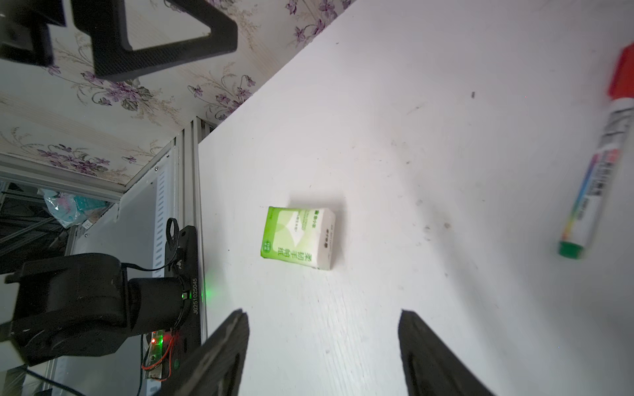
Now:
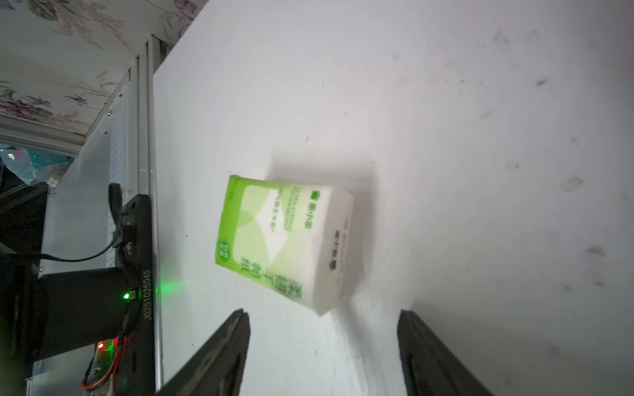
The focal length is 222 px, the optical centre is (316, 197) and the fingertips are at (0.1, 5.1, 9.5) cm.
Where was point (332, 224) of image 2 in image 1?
[325, 225]
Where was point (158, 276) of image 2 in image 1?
[202, 282]
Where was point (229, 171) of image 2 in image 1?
[261, 205]
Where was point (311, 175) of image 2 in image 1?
[313, 205]
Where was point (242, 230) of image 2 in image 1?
[278, 233]
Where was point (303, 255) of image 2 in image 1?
[311, 240]
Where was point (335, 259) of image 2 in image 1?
[327, 243]
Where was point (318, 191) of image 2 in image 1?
[318, 210]
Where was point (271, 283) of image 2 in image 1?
[295, 257]
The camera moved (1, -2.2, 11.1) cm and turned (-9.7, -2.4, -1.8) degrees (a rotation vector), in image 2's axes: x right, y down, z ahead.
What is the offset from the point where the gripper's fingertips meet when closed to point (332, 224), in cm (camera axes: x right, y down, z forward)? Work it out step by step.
Match in image 1: (325, 225)
Lens distortion: small
With the camera's turn undone = (325, 225) rotated by (9.7, 2.4, 1.8) degrees = (334, 188)
Disparity in y = 188 − 224 = -36 px
Pixels from centre = 188 − 197 = -9 px
Depth = (focal length × move down − pixels from centre × move ahead) / disparity = (222 × (-2.2) − (-9) × 11.1) / (-36) = (-488.4 − (-99.9)) / (-36) = -388.5 / (-36) = 10.8 cm
Right of the camera = (x − centre x) × depth / focal length = (332 − 316) × 10.8 / 222 = 0.8 cm
Down from the camera = (y − centre y) × depth / focal length = (224 − 197) × 10.8 / 222 = 1.3 cm
Offset = (right, down, depth) − fingertips = (0.8, 1.3, 10.8) − (0.1, 5.1, 9.5) = (0.7, -3.8, 1.3) cm
Between the fingers? no
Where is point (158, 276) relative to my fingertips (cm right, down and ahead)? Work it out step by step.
Match in image 1: (202, 282)
Lens distortion: small
With the camera's turn undone = (202, 282) rotated by (9.7, 2.4, 1.8) degrees = (217, 237)
Disparity in x = 217 − 158 = 59 px
Pixels from centre = 217 − 316 = -99 px
Depth = (focal length × move right − pixels from centre × move ahead) / disparity = (222 × 1 − (-99) × 11.1) / 59 = (222 − (-1098.9)) / 59 = 1320.9 / 59 = 22.4 cm
Right of the camera ≈ -16.0 cm
Down from the camera ≈ 7.5 cm
Offset = (right, down, depth) − fingertips = (-16.0, 7.5, 22.4) − (0.1, 5.1, 9.5) = (-16.1, 2.4, 12.9) cm
Between the fingers? no
